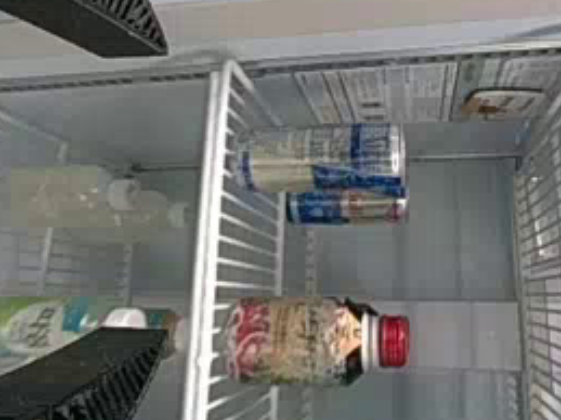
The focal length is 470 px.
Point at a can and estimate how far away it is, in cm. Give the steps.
Pixel: (325, 156)
Edge pixels: (237, 160), (406, 160)
Size in pixels = 406 - 237 = 169 px
Physical size ≈ 13.0 cm
Distance = focal length * physical size / size in pixels = 470 * 13.0 / 169 = 36.2 cm
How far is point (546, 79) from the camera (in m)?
0.41
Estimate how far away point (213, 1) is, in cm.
31.6
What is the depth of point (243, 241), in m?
0.41
